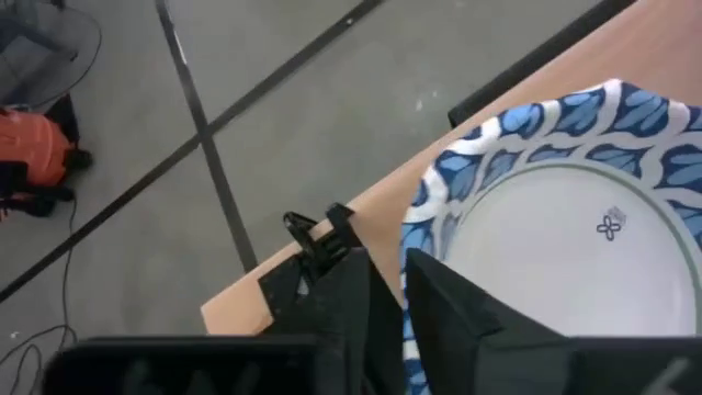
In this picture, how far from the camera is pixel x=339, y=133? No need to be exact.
The depth is 1.45 meters.
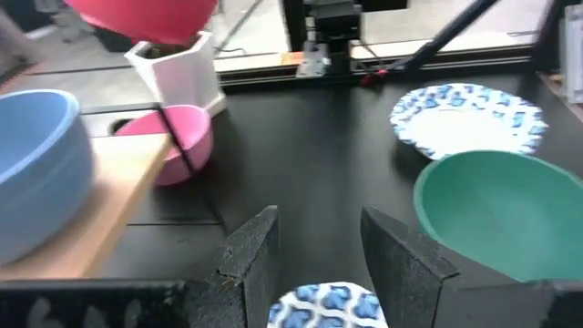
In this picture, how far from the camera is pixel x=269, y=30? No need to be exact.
The depth is 3.20 meters.
